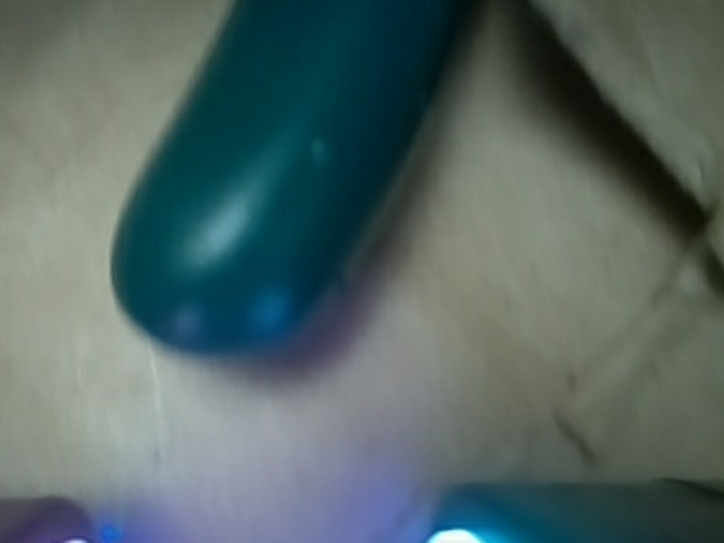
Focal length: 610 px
Give me the range from the camera to the spot at pixel (80, 157).
Answer:
~2.8 inches
What is the distance between the camera and the spot at pixel (619, 241)?
Answer:
~2.9 inches
What's the as-the-crow-flies distance from the spot at pixel (717, 41) to the spot at pixel (477, 416)?
Answer:
~2.1 inches
Quick one: depth of the spot at pixel (625, 263)?
Answer:
~2.9 inches
depth of the spot at pixel (717, 41)
Answer:
~3.1 inches
how far between the spot at pixel (619, 241) and the spot at pixel (80, 157)
Answer:
~2.5 inches
How much distance separates the camera from the spot at pixel (649, 159)?
Answer:
~3.0 inches
